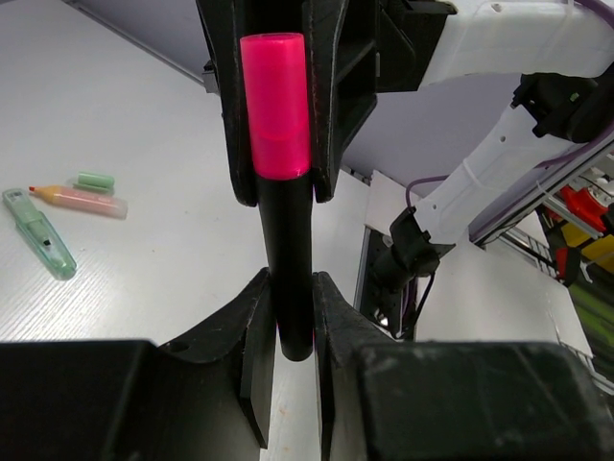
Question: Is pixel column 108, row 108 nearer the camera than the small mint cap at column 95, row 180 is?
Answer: No

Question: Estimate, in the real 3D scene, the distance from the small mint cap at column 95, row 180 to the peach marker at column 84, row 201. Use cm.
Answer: About 3.3 cm apart.

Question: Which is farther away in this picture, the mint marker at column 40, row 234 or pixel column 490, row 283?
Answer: Pixel column 490, row 283, I'd say.

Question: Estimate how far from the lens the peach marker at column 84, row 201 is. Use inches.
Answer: It's about 17.5 in away.

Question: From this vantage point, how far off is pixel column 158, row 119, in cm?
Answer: Somewhere near 60.5 cm.

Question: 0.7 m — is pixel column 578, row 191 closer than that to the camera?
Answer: No

